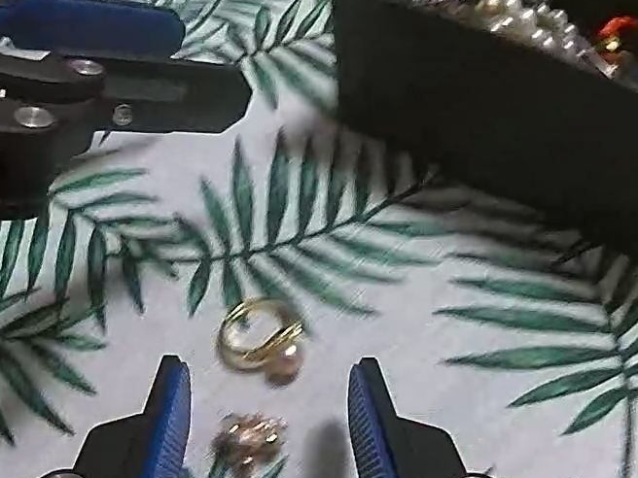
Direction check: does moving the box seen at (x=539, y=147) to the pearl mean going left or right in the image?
left

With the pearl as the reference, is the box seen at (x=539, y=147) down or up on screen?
up

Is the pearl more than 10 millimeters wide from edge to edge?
Yes.

